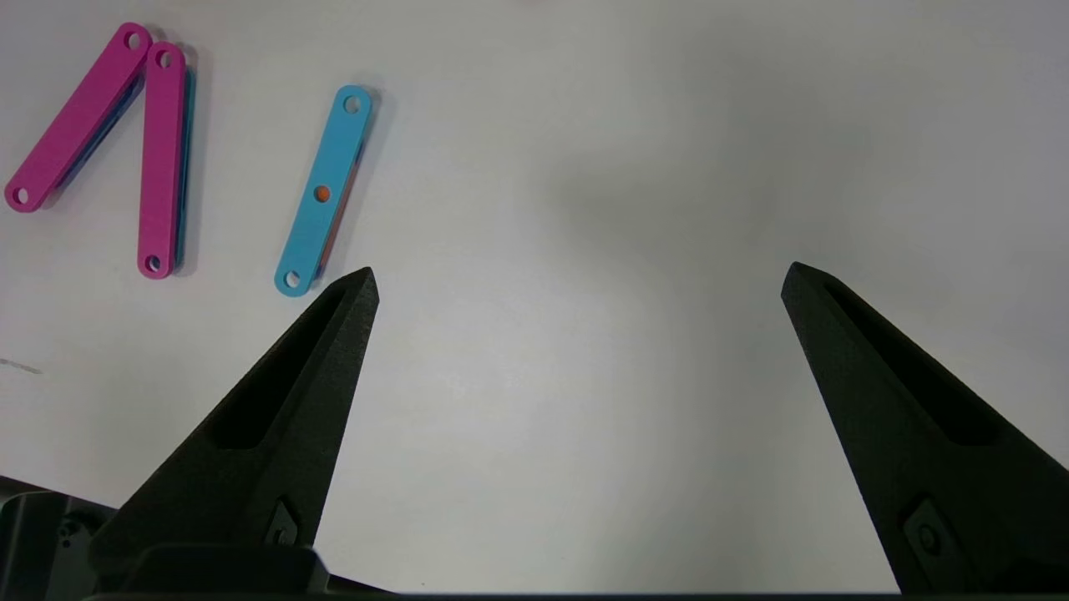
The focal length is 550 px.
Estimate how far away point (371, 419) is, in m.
0.318
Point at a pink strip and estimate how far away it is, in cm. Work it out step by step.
Pixel: (117, 68)
Edge pixels: (63, 107), (96, 130)
Size in pixels = √((96 − 63)² + (130 − 107)²) = 40 px
Real size ≈ 2.2 cm
Depth = focal length × real size / size in pixels = 550 × 2.2 / 40 = 30.2 cm
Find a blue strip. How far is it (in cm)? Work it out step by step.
Pixel: (347, 123)
Edge pixels: (289, 296), (359, 87)
Size in pixels = √((359 − 289)² + (296 − 87)²) = 220 px
Real size ≈ 11.9 cm
Depth = focal length × real size / size in pixels = 550 × 11.9 / 220 = 29.8 cm
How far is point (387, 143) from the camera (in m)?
0.300
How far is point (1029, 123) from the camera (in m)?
0.274
